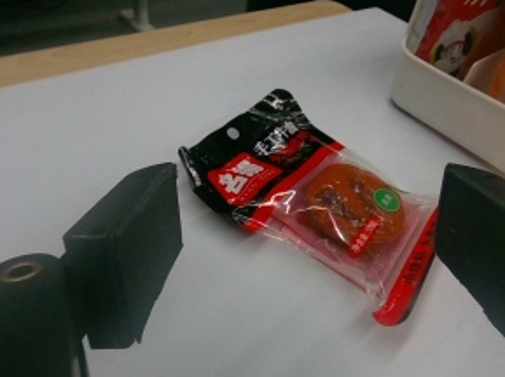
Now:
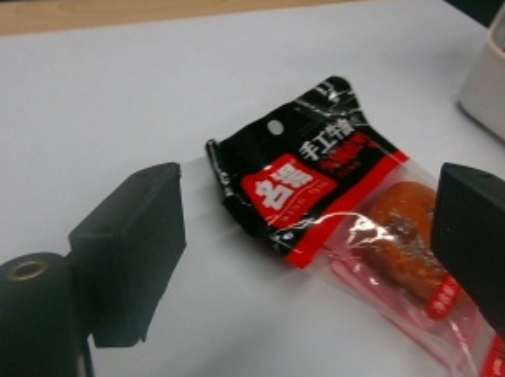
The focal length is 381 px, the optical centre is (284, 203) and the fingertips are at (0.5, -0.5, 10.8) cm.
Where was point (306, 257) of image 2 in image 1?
[259, 225]
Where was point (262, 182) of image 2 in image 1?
[224, 175]
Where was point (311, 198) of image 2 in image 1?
[262, 182]
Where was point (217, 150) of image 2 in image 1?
[188, 154]
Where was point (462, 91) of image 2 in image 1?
[392, 89]
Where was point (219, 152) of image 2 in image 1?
[189, 155]
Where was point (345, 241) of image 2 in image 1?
[286, 210]
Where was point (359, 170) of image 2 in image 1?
[300, 159]
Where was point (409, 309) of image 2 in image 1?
[339, 255]
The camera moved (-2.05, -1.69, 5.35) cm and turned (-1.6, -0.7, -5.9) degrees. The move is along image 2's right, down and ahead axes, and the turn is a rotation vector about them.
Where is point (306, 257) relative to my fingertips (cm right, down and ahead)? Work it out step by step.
In image 1: (259, 225)
Lens distortion: small
With the camera's turn undone = (259, 225) rotated by (1.6, 0.7, 5.9) degrees = (262, 212)
Parallax in y = 212 - 257 = -45 px
Pixels from centre = 212 - 203 = 9 px
Depth = (focal length * move down - pixels from centre * move ahead) / parallax = (381 * (-1.69) - 9 * 5.35) / (-45) = (-643.89 - 48.15) / (-45) = -692.04 / (-45) = 15.4 cm
Right of the camera = (x - centre x) * depth / focal length = (306 - 284) * 15.4 / 381 = 0.9 cm
Down from the camera = (y - centre y) * depth / focal length = (257 - 203) * 15.4 / 381 = 2.2 cm
Offset = (right, down, depth) - fingertips = (0.9, 2.2, 15.4) - (0.5, -0.5, 10.8) = (0.4, 2.7, 4.6) cm
Would the fingertips close on that exact spot? no
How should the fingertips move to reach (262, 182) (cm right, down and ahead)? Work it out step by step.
In image 1: (224, 175)
Lens distortion: small
With the camera's turn undone = (224, 175) rotated by (1.6, 0.7, 5.9) degrees = (232, 159)
Parallax in x = 232 - 262 = -30 px
Pixels from centre = 232 - 284 = -52 px
Depth = (focal length * move right - pixels from centre * move ahead) / parallax = (381 * (-2.05) - (-52) * 5.35) / (-30) = (-781.05 - (-278.2)) / (-30) = -502.85 / (-30) = 16.8 cm
Right of the camera = (x - centre x) * depth / focal length = (262 - 284) * 16.8 / 381 = -1.0 cm
Down from the camera = (y - centre y) * depth / focal length = (182 - 203) * 16.8 / 381 = -0.9 cm
Offset = (right, down, depth) - fingertips = (-1.0, -0.9, 16.8) - (0.5, -0.5, 10.8) = (-1.5, -0.4, 6.0) cm
Would the fingertips close on that exact spot? no
